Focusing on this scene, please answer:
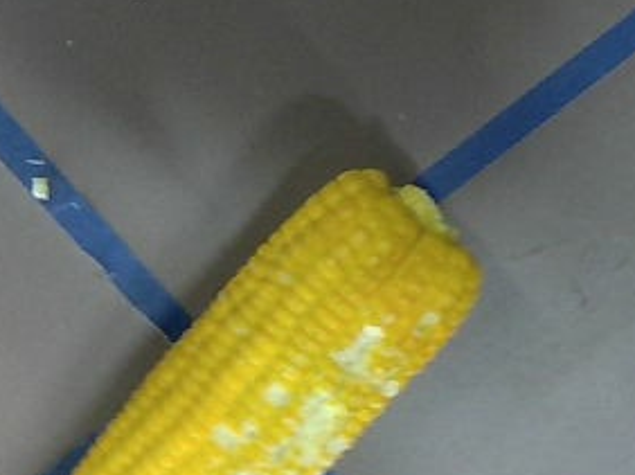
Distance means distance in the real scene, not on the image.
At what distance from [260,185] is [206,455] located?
0.244 feet

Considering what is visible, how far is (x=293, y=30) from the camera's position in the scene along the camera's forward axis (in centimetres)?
28.2

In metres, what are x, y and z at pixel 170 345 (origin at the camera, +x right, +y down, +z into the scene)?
(-0.041, 0.030, 0.305)

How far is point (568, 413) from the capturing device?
0.315m

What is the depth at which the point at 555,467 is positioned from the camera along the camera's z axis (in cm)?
31.9

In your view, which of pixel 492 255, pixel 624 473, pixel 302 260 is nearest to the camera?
pixel 302 260

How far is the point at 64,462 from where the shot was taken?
31.2 cm

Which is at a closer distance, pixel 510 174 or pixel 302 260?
pixel 302 260

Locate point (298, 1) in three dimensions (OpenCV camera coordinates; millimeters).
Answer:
(-5, -64, 279)

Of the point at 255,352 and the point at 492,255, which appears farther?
the point at 492,255

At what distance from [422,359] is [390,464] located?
64 millimetres

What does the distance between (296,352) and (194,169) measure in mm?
64

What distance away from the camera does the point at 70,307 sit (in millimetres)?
300

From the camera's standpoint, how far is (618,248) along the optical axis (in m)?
0.301

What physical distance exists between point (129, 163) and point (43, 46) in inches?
1.49

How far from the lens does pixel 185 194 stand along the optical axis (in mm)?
293

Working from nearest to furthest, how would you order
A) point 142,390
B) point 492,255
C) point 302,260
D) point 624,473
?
point 302,260 → point 142,390 → point 492,255 → point 624,473

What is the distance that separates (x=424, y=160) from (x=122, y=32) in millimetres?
89

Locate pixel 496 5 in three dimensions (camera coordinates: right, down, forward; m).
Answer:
(0.049, -0.064, 0.281)

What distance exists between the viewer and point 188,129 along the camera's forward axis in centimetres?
28.8

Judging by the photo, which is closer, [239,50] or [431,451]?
[239,50]

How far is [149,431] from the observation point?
27.0 cm
